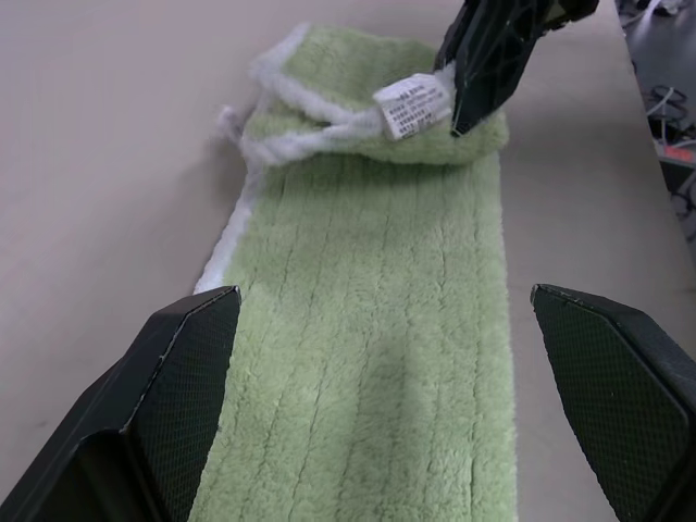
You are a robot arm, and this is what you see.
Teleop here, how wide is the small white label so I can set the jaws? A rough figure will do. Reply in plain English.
The small white label: about 2 centimetres.
